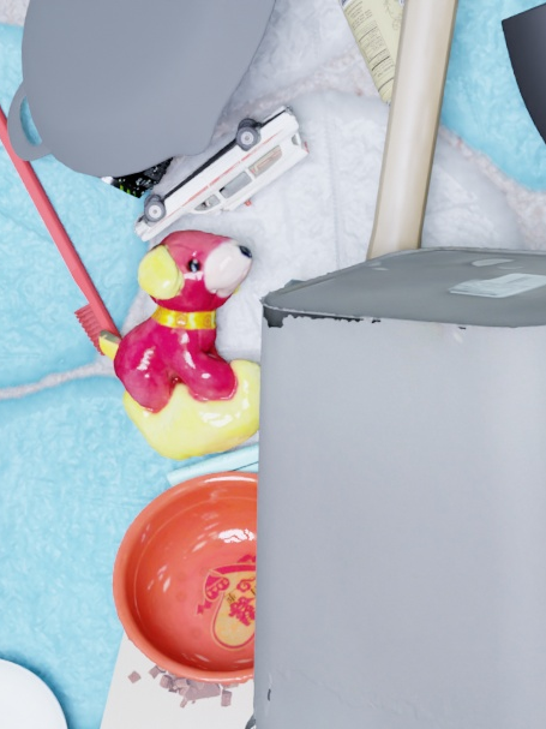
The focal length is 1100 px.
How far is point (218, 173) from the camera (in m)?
0.62
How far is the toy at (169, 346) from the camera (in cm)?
64.5
